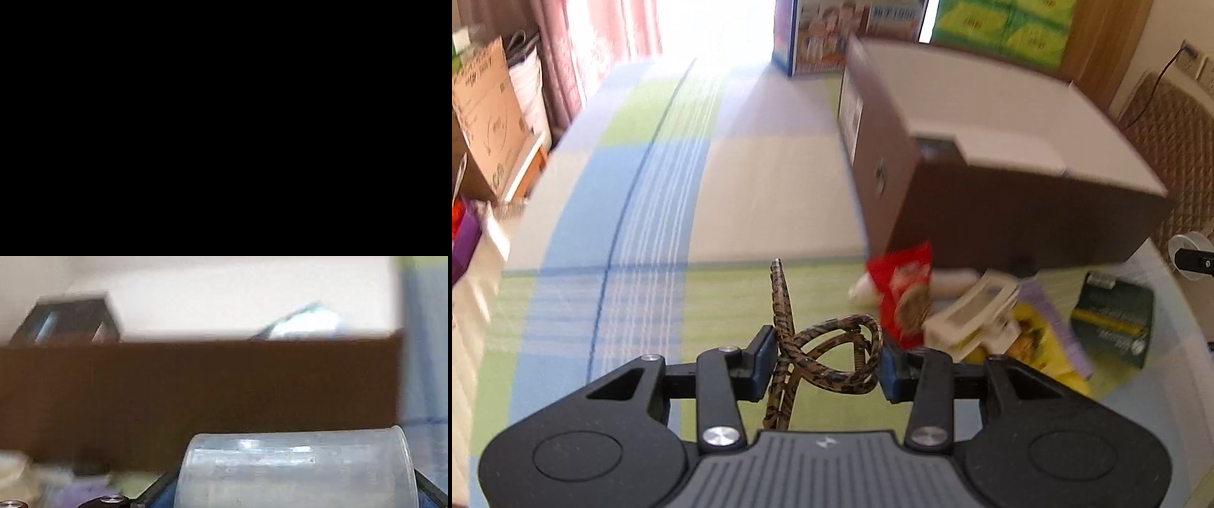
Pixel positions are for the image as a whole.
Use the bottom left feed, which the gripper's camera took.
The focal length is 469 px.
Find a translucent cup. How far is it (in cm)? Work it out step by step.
Pixel: (299, 499)
Edge pixels: (174, 503), (418, 496)
Size in pixels = √((418 - 174)² + (503 - 496)²) = 244 px
Actual size ≈ 6.2 cm
Distance = focal length × actual size / size in pixels = 469 × 6.2 / 244 = 11.9 cm
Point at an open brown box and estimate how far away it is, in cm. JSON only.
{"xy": [145, 383], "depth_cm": 22.2}
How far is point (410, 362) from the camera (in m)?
0.335
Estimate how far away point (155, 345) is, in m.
0.201
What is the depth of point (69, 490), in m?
0.285
